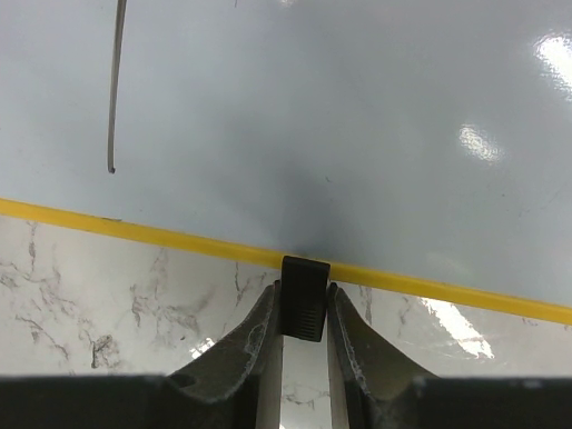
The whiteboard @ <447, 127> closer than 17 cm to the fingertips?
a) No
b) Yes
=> b
